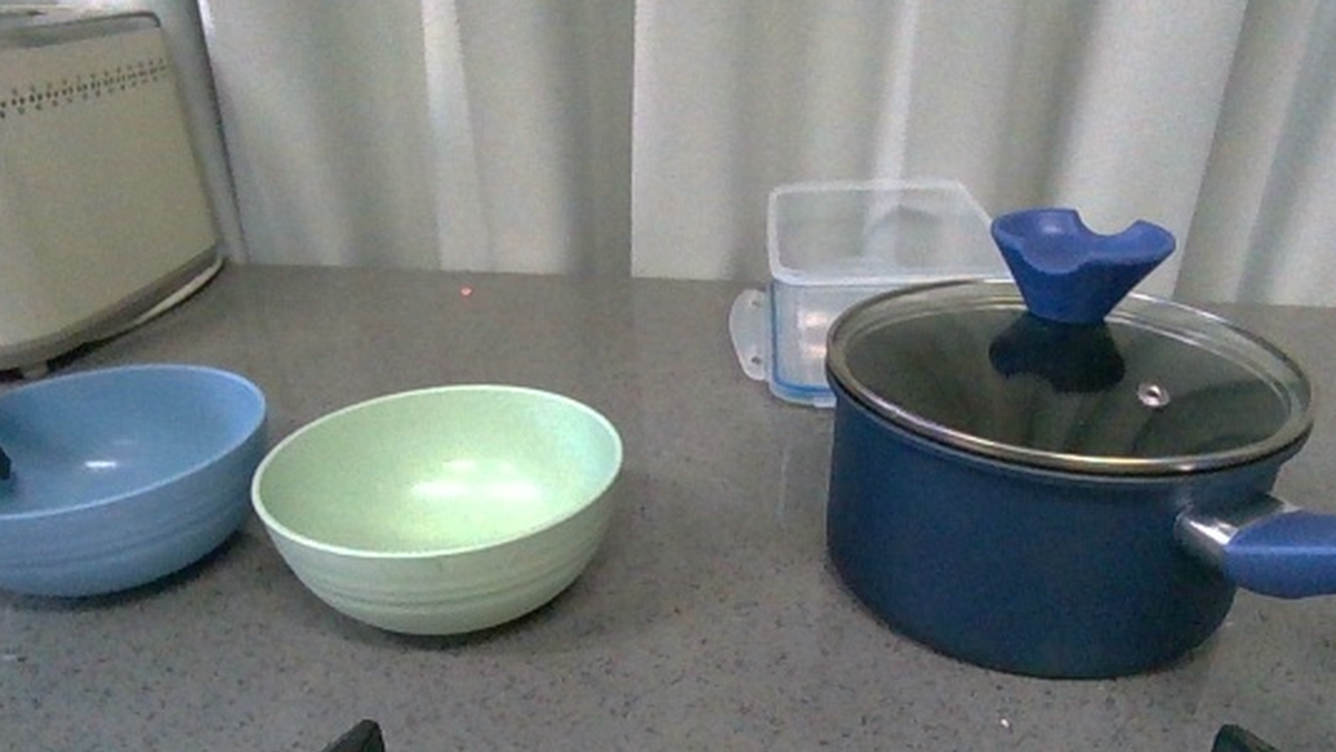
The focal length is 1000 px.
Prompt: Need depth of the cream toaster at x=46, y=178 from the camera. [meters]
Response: The camera is 0.555 meters from the cream toaster at x=46, y=178.

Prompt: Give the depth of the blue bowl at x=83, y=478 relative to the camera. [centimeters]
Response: 42.9 centimeters, roughly.

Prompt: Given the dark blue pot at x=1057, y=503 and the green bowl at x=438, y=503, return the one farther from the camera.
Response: The more distant is the green bowl.

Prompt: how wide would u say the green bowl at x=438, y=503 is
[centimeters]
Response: My estimate is 12.1 centimeters.

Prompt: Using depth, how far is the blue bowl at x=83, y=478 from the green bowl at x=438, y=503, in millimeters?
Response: Best guess: 159 millimeters.

